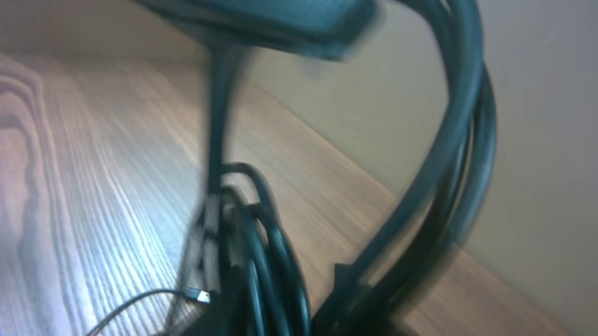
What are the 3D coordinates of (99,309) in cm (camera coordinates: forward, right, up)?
(33.4, -21.9, -15.8)

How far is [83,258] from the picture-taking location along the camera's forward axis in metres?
0.374

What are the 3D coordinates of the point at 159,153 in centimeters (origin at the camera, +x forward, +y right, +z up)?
(57.4, -26.0, 2.7)

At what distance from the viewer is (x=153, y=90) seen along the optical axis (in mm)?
763

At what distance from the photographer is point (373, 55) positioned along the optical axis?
2.279ft

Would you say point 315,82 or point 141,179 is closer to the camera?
point 141,179

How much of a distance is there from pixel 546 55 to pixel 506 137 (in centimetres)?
14.2

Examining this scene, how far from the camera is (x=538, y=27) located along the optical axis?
48.4cm

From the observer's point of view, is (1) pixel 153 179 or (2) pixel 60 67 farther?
(2) pixel 60 67

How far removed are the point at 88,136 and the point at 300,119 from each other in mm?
524

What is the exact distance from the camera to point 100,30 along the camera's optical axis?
0.787 m

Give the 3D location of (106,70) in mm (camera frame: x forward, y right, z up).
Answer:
(771, -488, 250)

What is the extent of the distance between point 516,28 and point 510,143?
195 mm

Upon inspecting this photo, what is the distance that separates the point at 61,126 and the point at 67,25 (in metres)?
0.355

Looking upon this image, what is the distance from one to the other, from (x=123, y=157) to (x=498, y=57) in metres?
0.688

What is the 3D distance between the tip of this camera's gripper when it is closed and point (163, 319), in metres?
0.325

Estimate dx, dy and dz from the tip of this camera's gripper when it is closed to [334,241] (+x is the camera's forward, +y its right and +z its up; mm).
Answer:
(436, 67, -94)

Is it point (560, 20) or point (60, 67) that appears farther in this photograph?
point (60, 67)

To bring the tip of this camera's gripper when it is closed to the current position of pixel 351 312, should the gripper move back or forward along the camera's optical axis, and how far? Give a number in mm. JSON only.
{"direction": "back", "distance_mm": 22}

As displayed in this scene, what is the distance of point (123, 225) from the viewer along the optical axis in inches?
16.88

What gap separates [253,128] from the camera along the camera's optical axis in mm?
767

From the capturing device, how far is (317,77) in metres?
0.822

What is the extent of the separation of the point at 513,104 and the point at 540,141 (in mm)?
77

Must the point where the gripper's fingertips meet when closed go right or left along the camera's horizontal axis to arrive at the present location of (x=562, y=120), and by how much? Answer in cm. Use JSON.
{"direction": "right", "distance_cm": 43.4}

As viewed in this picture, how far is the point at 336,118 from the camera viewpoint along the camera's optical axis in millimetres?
803

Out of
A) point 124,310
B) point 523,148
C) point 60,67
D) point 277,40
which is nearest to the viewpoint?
point 277,40

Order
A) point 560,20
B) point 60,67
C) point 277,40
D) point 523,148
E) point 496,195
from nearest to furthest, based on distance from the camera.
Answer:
point 277,40 < point 560,20 < point 523,148 < point 496,195 < point 60,67
